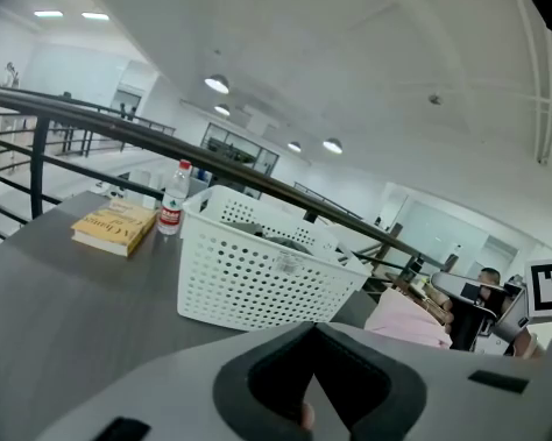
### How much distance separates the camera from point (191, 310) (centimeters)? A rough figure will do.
About 29 centimeters

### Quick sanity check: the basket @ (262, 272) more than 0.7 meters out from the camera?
Nope

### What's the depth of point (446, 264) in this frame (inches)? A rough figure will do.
About 82 inches

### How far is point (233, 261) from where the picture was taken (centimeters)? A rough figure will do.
About 26 centimeters

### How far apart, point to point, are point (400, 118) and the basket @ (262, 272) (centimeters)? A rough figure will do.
About 440 centimeters

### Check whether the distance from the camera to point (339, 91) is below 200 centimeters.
Nope

